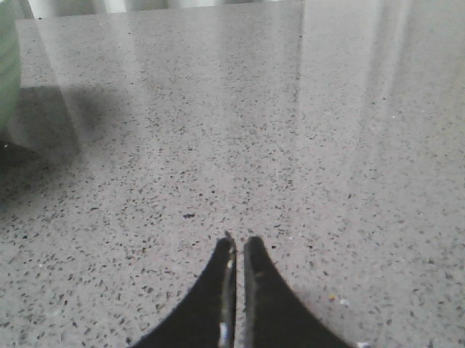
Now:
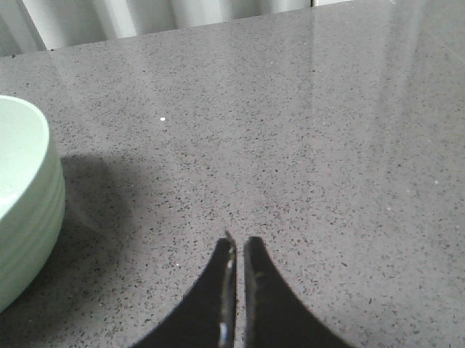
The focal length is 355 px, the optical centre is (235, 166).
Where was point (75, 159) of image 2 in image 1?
[42, 89]
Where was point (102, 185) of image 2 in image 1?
[67, 107]
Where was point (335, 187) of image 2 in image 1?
[316, 112]
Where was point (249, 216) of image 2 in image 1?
[222, 131]
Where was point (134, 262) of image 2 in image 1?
[88, 163]
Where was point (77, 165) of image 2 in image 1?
[44, 93]
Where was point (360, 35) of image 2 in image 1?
[347, 16]
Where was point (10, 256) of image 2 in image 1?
out of view
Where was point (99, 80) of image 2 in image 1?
[82, 38]
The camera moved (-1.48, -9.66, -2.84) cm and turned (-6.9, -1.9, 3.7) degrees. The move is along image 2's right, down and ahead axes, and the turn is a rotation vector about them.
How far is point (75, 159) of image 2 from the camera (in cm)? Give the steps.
Match in image 1: (42, 89)
Lens distortion: small
Corrected for the turn = (42, 89) rotated by (6.9, 1.9, -3.7) degrees = (45, 57)
Disparity in y = 57 − 159 = -102 px
Pixels from centre = 57 − 166 = -109 px
Depth = (focal length × move down − pixels from centre × move ahead) ÷ disparity = (355 × (-9.66) − (-109) × (-2.84)) ÷ (-102) = (-3429.3 − 309.56) ÷ (-102) = -3738.86 ÷ (-102) = 36.7 cm
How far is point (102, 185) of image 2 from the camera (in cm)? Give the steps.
Match in image 1: (67, 107)
Lens distortion: small
Corrected for the turn = (67, 107) rotated by (6.9, 1.9, -3.7) degrees = (72, 74)
Disparity in y = 74 − 185 = -111 px
Pixels from centre = 74 − 166 = -92 px
Depth = (focal length × move down − pixels from centre × move ahead) ÷ disparity = (355 × (-9.66) − (-92) × (-2.84)) ÷ (-111) = (-3429.3 − 261.28) ÷ (-111) = -3690.58 ÷ (-111) = 33.2 cm
